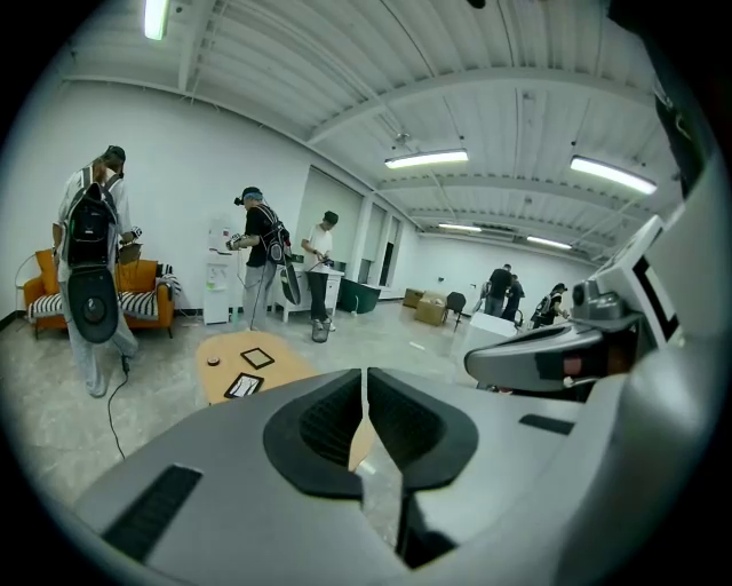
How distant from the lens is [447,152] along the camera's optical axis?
1549 millimetres

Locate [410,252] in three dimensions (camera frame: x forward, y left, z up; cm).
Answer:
(521.1, -144.9, 113.7)

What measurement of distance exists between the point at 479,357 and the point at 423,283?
209.51 inches

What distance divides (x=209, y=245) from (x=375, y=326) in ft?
8.282

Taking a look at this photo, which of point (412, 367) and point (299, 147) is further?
point (299, 147)

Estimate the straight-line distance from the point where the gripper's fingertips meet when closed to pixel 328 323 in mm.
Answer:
1974

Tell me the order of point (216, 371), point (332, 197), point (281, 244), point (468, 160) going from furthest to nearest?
point (332, 197), point (468, 160), point (281, 244), point (216, 371)

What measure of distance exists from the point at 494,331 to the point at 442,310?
5.566 ft

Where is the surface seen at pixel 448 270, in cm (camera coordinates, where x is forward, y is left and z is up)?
(479.1, -253.3, 53.5)

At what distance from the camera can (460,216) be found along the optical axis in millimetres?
3874

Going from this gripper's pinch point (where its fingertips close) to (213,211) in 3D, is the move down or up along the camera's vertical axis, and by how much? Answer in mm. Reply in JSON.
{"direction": "up", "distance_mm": 956}

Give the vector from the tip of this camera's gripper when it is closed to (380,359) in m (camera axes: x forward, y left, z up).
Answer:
(1.692, -0.174, -0.732)

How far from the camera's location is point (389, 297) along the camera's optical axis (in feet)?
16.608

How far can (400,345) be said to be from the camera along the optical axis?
2.269m

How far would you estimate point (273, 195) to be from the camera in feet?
6.704

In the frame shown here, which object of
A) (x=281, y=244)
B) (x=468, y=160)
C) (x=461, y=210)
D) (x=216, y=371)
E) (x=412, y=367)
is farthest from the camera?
(x=461, y=210)

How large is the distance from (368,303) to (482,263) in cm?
356.1

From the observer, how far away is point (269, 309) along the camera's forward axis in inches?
96.40

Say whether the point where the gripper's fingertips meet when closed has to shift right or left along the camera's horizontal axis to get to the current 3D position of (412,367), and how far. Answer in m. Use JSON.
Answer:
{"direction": "right", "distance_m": 0.521}

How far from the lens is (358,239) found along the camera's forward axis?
12.291 ft

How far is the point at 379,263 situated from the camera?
4576 mm

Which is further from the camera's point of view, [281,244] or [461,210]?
[461,210]

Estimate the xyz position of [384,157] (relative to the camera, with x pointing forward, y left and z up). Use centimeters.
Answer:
(243.0, -35.1, 217.3)

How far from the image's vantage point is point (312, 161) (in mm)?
2378

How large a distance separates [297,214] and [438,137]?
225.1cm

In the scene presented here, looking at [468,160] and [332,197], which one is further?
[332,197]

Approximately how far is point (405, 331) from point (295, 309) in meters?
1.793
